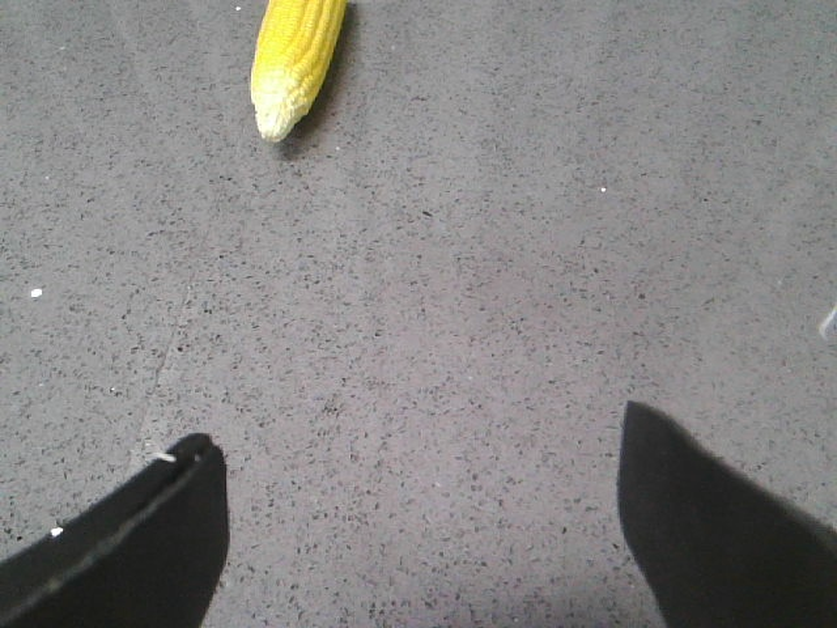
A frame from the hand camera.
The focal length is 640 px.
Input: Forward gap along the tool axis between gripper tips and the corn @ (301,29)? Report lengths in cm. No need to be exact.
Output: 35
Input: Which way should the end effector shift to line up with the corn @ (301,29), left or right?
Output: left
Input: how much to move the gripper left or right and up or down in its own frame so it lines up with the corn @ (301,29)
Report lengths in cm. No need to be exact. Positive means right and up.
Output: (-8, 9)
